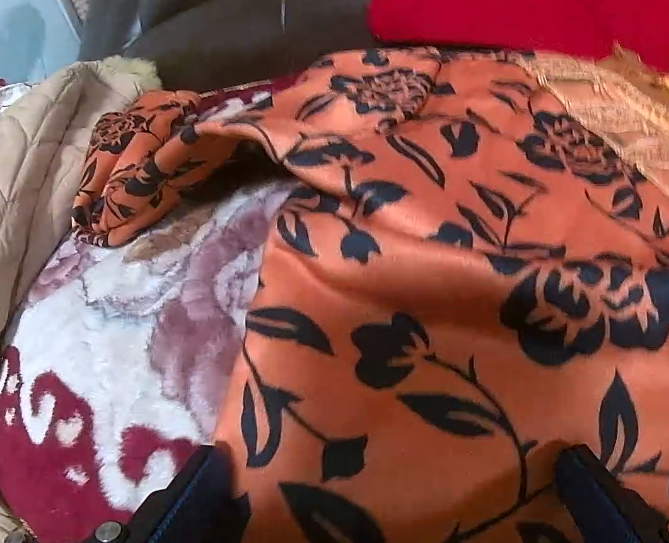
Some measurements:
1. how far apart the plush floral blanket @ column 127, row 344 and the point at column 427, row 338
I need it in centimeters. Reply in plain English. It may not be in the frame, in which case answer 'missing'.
Straight-line distance, the plush floral blanket @ column 127, row 344 to the point at column 427, row 338: 15.6 cm.
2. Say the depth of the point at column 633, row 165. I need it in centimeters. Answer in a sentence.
The estimated depth of the point at column 633, row 165 from the camera is 16.6 cm.
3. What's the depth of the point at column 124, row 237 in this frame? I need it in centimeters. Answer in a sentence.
The depth of the point at column 124, row 237 is 24.0 cm.
